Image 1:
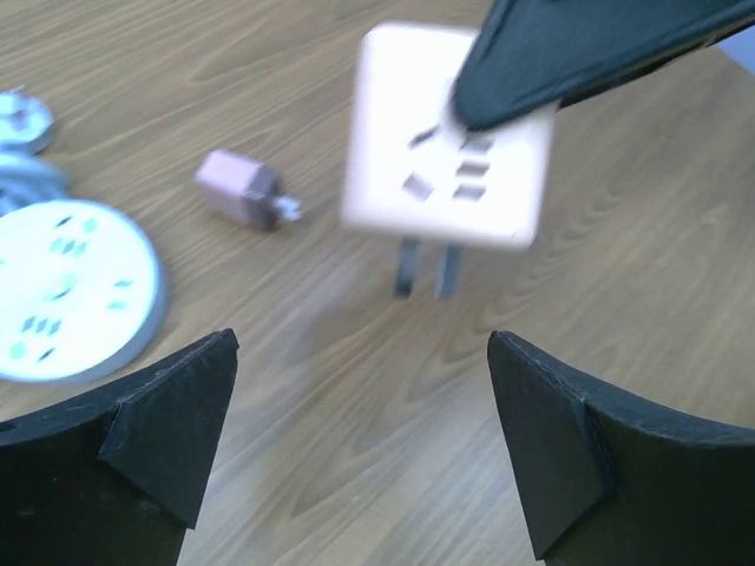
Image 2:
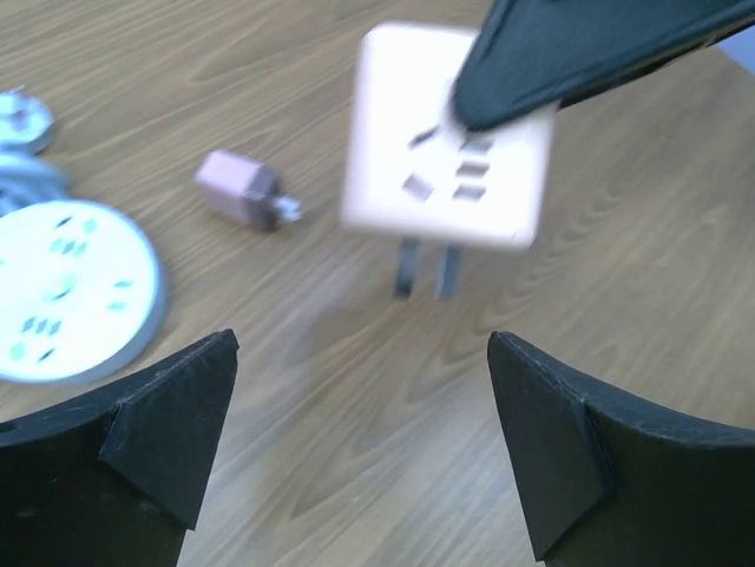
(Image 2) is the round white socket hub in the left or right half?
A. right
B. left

B. left

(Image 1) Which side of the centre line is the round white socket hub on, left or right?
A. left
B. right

A. left

